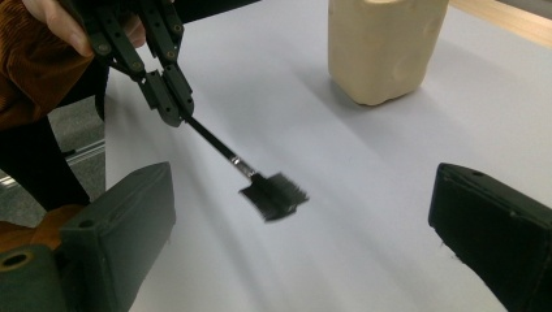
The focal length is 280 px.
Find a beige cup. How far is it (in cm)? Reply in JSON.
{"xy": [382, 30], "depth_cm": 22.6}
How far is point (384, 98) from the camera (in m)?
0.285
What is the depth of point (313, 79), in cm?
34.0
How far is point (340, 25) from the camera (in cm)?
26.1
